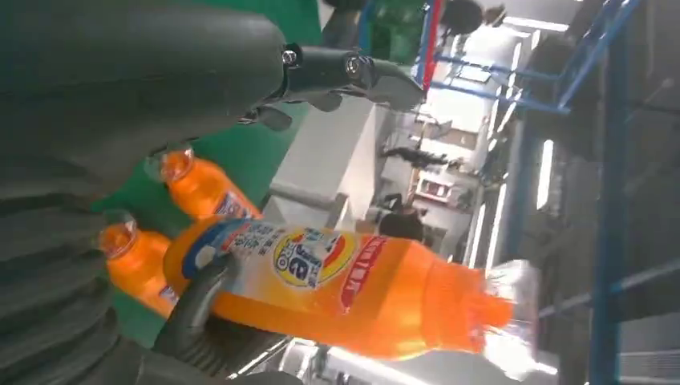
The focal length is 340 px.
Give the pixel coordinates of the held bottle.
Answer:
(337, 289)

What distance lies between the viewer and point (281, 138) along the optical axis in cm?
72.1
